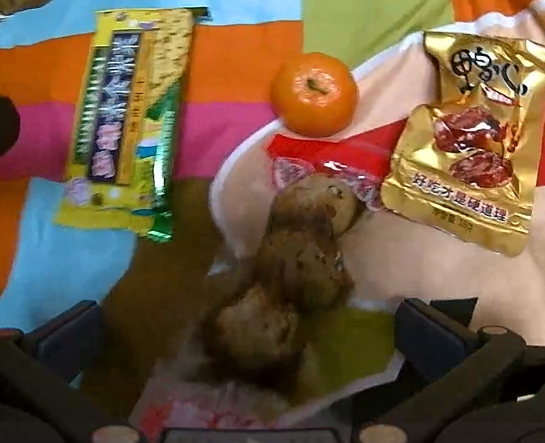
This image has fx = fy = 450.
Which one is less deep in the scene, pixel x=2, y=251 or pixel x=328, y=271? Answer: Comparing pixel x=2, y=251 and pixel x=328, y=271, the smaller distance from the camera belongs to pixel x=328, y=271.
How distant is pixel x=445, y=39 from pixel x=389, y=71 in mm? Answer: The Euclidean distance from pixel x=389, y=71 to pixel x=445, y=39 measures 31 millimeters.
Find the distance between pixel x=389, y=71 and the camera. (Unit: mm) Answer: From the viewpoint of this photo, pixel x=389, y=71 is 194 millimeters away.
